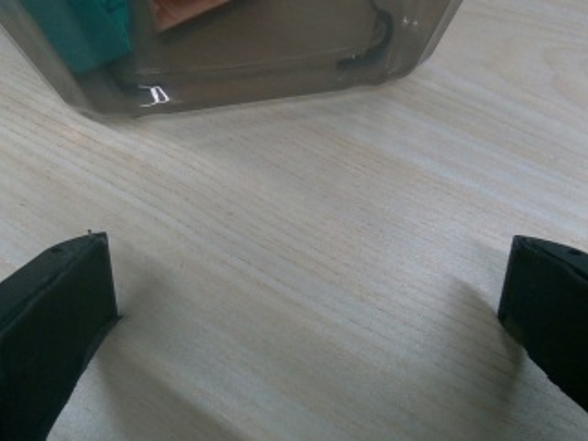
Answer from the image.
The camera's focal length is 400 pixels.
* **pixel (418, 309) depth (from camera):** 10 cm.
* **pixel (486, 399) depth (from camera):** 9 cm.
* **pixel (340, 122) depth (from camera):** 13 cm.
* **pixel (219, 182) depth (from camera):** 11 cm.
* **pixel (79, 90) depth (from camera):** 12 cm.
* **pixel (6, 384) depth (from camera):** 5 cm.
